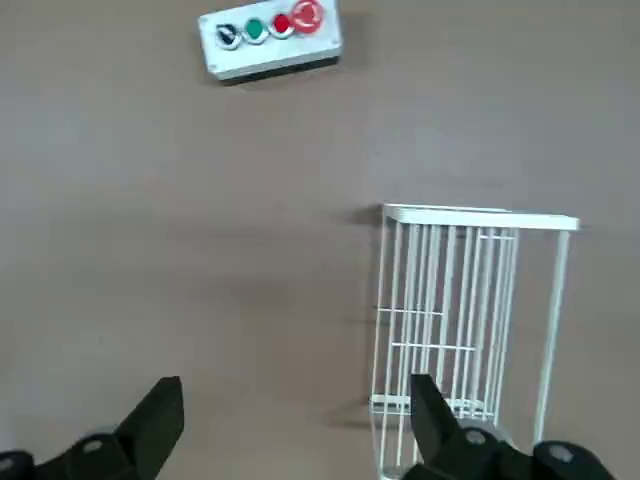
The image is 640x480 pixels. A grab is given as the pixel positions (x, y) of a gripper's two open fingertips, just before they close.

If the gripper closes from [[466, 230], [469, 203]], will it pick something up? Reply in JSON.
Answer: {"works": true}

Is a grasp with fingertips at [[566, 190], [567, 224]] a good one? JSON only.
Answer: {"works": false, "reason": "off_balance"}

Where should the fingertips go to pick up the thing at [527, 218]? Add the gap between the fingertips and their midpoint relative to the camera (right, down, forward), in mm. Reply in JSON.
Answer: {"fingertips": [[476, 233], [478, 202]], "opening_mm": 33, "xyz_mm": [166, -25, 410]}

